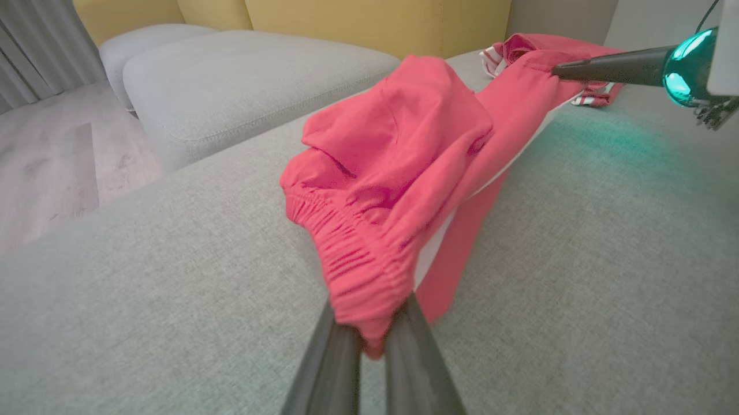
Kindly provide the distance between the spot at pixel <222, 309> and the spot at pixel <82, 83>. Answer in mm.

3560 mm.

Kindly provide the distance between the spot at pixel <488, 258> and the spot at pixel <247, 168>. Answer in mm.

228 mm.

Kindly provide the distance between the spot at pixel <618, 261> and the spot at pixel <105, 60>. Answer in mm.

2076 mm.

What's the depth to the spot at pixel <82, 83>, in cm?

238 cm.

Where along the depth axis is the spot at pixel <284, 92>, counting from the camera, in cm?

53 cm.

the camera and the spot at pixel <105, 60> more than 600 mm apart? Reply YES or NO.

YES.

